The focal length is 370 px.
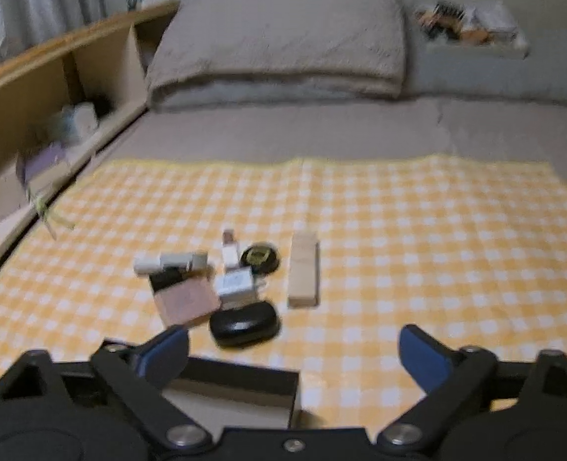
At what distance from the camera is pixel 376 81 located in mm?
876

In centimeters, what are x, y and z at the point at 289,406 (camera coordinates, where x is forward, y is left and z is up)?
(31.6, -0.4, -16.3)

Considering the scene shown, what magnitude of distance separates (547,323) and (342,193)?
38.3cm

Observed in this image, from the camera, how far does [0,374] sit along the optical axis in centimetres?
35.3

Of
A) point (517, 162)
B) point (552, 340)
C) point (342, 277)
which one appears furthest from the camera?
point (517, 162)

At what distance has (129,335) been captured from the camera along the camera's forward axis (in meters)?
0.418

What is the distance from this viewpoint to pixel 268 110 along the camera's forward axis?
38.02 inches

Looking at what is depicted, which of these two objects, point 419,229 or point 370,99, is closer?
point 419,229

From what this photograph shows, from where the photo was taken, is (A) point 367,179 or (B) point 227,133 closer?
(A) point 367,179

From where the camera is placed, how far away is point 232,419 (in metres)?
0.311

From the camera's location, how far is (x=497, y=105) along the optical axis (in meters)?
0.852

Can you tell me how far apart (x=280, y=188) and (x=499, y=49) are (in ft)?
2.546

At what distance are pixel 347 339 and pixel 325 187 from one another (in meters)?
0.312

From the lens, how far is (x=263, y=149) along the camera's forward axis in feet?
2.553

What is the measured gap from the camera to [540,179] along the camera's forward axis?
56.5 centimetres

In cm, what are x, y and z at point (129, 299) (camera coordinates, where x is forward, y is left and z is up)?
(46.8, 21.0, -9.3)

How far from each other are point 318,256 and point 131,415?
44.9 cm

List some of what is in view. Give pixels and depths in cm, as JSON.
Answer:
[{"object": "folded beige blanket", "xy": [285, 37], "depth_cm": 87.3}, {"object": "yellow checked mat", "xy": [439, 251], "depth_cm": 47.2}]
